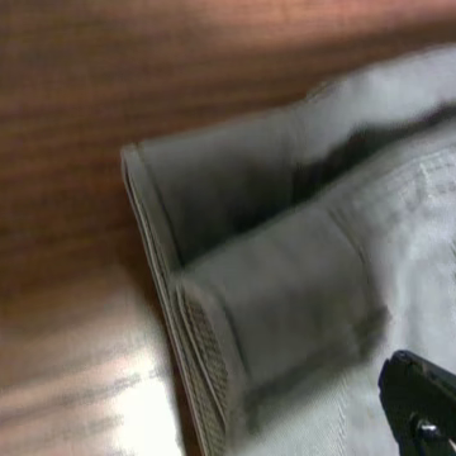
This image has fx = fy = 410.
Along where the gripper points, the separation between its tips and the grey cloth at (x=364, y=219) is 0.6 inches.
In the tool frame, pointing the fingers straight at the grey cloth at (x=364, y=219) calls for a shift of 1.6 inches right and 1.3 inches up.
